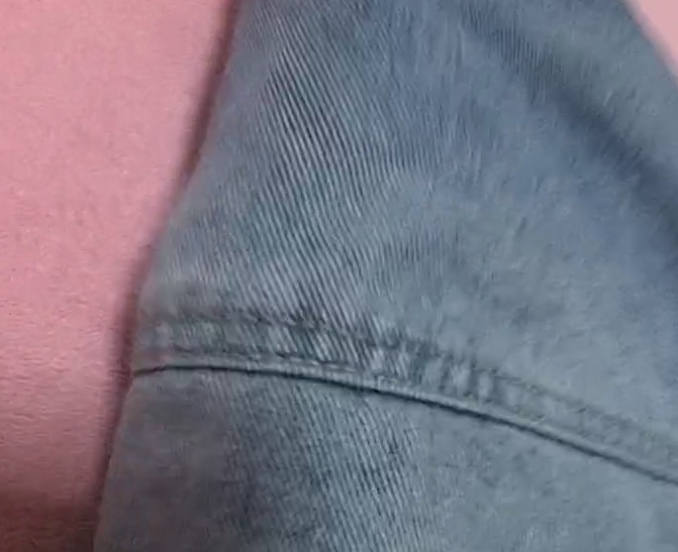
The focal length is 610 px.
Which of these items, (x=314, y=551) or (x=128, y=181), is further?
(x=128, y=181)

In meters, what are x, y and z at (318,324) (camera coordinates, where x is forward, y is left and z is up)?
(0.105, 0.004, -0.008)

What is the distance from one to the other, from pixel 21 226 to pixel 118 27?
0.055 meters

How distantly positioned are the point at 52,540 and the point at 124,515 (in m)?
0.020

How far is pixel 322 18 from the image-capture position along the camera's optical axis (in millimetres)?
130

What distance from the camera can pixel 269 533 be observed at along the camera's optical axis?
9.1 centimetres

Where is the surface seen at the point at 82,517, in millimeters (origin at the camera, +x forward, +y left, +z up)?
(107, 52, -46)

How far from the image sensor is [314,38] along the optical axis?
0.128m

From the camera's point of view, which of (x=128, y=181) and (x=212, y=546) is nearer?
(x=212, y=546)

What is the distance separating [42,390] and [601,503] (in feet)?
0.422

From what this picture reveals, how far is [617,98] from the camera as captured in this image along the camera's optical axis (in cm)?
17.5

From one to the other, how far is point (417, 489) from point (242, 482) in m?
0.031

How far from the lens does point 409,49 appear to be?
134mm

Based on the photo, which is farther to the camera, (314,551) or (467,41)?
(467,41)

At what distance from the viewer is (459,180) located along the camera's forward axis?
131mm

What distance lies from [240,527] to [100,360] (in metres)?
0.048

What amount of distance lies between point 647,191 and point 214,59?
0.134 m

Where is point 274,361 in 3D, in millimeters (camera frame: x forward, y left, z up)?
(102, 11, -14)

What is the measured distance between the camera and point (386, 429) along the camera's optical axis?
10.2cm

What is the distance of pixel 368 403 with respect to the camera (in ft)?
0.337

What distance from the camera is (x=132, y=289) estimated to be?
123 mm
